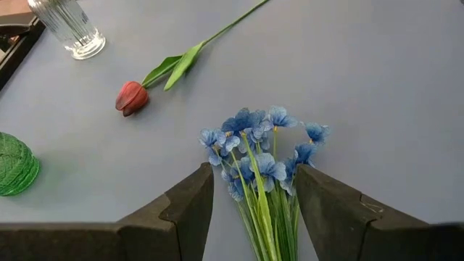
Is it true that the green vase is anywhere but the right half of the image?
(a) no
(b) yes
(b) yes
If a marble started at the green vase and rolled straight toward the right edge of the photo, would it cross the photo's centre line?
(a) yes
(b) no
(a) yes
